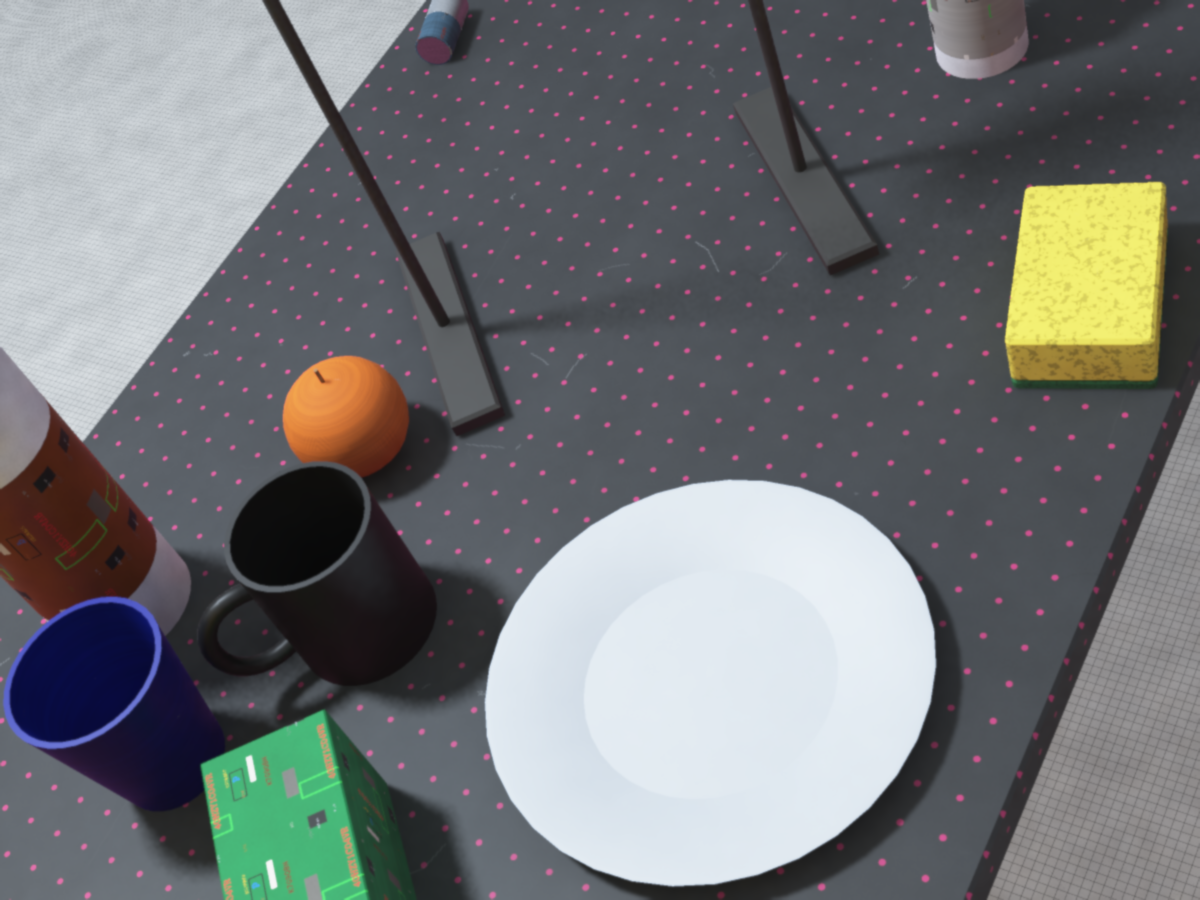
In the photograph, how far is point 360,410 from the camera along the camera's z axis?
3.002 feet

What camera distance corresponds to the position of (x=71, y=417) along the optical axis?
244.8 centimetres

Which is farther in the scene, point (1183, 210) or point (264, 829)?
point (1183, 210)

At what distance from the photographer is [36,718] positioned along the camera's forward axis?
0.82 m

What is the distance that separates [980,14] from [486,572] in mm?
429

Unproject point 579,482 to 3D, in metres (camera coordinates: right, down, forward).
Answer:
(-0.011, 0.017, 0.912)

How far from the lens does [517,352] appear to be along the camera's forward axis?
0.98 m

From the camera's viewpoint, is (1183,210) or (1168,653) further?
(1168,653)

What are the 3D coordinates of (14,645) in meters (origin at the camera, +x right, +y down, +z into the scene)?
(-0.331, 0.111, 0.959)

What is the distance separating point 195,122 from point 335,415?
2035 mm

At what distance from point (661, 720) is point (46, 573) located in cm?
32.3

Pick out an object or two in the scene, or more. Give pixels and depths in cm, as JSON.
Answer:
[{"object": "battery", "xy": [441, 30], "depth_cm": 116.0}, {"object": "cup", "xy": [98, 686], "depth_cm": 86.2}]

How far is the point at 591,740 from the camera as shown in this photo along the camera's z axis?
807 millimetres

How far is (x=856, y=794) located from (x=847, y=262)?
1.075ft

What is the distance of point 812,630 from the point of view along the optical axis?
2.656ft

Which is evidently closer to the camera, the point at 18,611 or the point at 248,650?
the point at 248,650

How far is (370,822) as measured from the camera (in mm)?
765

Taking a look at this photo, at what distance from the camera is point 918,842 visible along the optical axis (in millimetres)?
734
